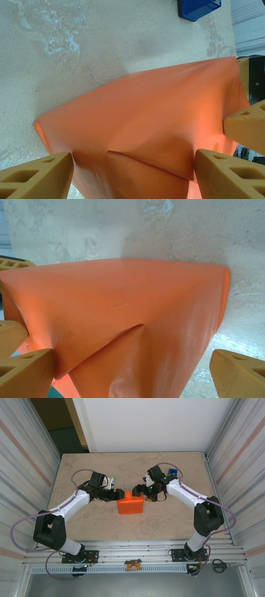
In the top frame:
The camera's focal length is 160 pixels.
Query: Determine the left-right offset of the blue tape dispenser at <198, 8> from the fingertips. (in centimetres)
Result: 13.2 cm right.
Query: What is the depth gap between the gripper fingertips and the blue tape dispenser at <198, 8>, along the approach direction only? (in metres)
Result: About 0.294 m along the axis.
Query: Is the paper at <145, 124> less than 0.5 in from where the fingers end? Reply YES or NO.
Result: NO.
